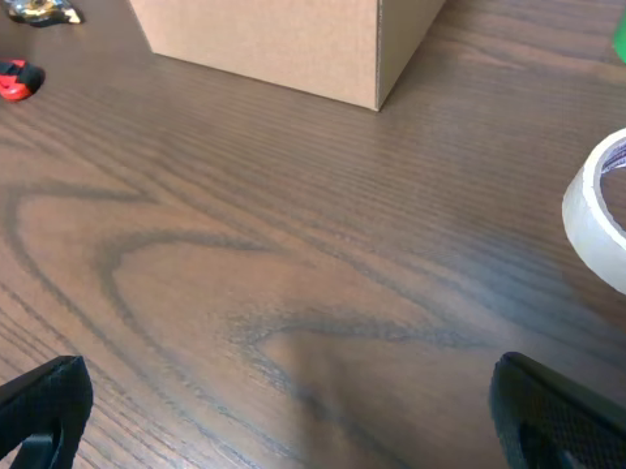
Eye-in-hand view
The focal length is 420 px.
shallower of the point at (213, 351) and the point at (185, 150): point at (213, 351)
nearest pick (the point at (450, 91), the point at (389, 255)): point at (389, 255)
the point at (284, 245) to the point at (185, 150) straight line (cm): 10.0
